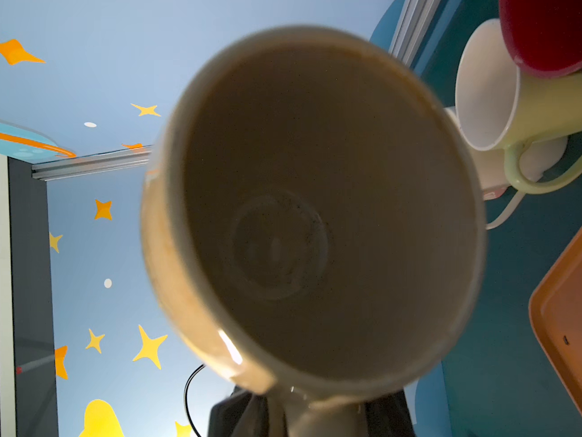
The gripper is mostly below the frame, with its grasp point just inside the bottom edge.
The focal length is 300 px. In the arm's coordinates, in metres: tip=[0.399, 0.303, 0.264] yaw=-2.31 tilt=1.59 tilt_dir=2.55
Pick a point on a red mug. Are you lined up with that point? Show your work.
Red mug: pixel (560, 25)
Going straight down, the gripper lands: right of the picture
Gap right in the picture ≈ -0.071 m
Gap up in the picture ≈ -0.149 m
Picture right, in the arm's axes = (cos(yaw), sin(yaw)) = (cos(-2.31), sin(-2.31)) = (-0.674, -0.739)
Picture up, in the arm's axes = (-sin(yaw), cos(yaw)) = (0.739, -0.674)
Move = gap right · picture right + gap up · picture up = -0.071 · (-0.674, -0.739) + (-0.149) · (0.739, -0.674) = (-0.062, 0.153) m
Target = tip + move = (0.399, 0.303) + (-0.062, 0.153) = (0.337, 0.456) m
Length of the move = √((-0.062)² + 0.153²) = 0.165 m
Lined up (within 0.02 m)? 0.165 ≥ 0.02, so no
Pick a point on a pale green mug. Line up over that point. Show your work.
Pale green mug: pixel (532, 95)
Going straight down, the gripper lands: right of the picture
Gap right in the picture ≈ -0.038 m
Gap up in the picture ≈ -0.148 m
Picture right, in the arm's axes = (cos(yaw), sin(yaw)) = (cos(-2.31), sin(-2.31)) = (-0.674, -0.739)
Picture up, in the arm's axes = (-sin(yaw), cos(yaw)) = (0.739, -0.674)
Move = gap right · picture right + gap up · picture up = -0.038 · (-0.674, -0.739) + (-0.148) · (0.739, -0.674) = (-0.084, 0.128) m
Target = tip + move = (0.399, 0.303) + (-0.084, 0.128) = (0.315, 0.431) m
Length of the move = √((-0.084)² + 0.128²) = 0.153 m
Lined up before moving (within 0.02 m)? 0.153 ≥ 0.02, so no
